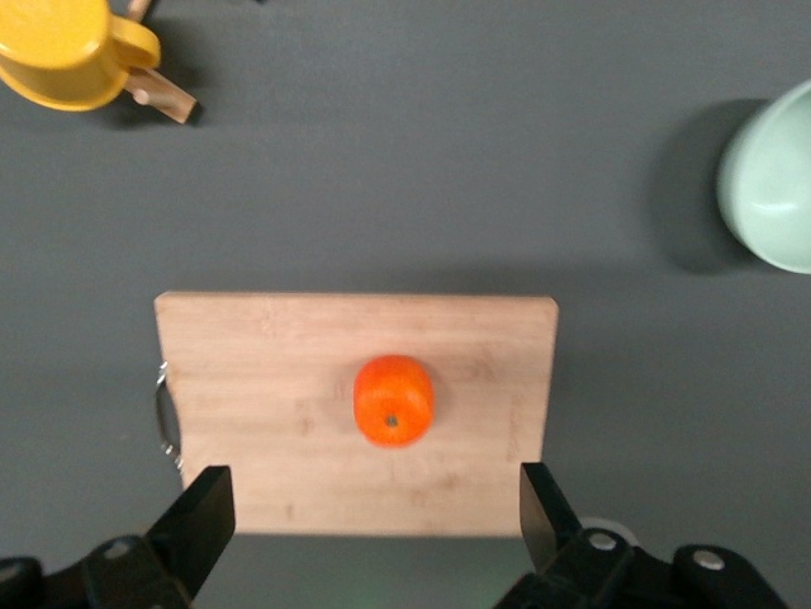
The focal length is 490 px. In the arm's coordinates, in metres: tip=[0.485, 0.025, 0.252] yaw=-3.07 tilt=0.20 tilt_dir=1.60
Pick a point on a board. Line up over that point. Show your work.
Board: at (262, 367)
Going straight down, the gripper lands at: (399, 298)
Gap right in the image ~ -0.118 m
Gap up in the image ~ -0.059 m
Image right, in the arm's axes = (cos(yaw), sin(yaw)) = (cos(-3.07), sin(-3.07)) = (-0.997, -0.072)
Image up, in the arm's axes = (-sin(yaw), cos(yaw)) = (0.072, -0.997)
Move = gap right * image right + gap up * image up = -0.118 * (-0.997, -0.072) + (-0.059) * (0.072, -0.997) = (0.113, 0.067) m
Goal = tip + move = (0.485, 0.025) + (0.113, 0.067) = (0.598, 0.092) m
Length of the move = sqrt(0.113**2 + 0.067**2) = 0.131 m
Lined up already (within 0.02 m)? 0.131 >= 0.02, so no
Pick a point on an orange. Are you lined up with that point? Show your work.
Orange: at (393, 386)
Going straight down, the gripper lands at: (399, 298)
Gap right in the image ~ -0.004 m
Gap up in the image ~ -0.056 m
Image right, in the arm's axes = (cos(yaw), sin(yaw)) = (cos(-3.07), sin(-3.07)) = (-0.997, -0.072)
Image up, in the arm's axes = (-sin(yaw), cos(yaw)) = (0.072, -0.997)
Move = gap right * image right + gap up * image up = -0.004 * (-0.997, -0.072) + (-0.056) * (0.072, -0.997) = (0.000, 0.056) m
Goal = tip + move = (0.485, 0.025) + (0.000, 0.056) = (0.485, 0.081) m
Length of the move = sqrt(0.000**2 + 0.056**2) = 0.056 m
Lined up (within 0.02 m)? 0.056 >= 0.02, so no
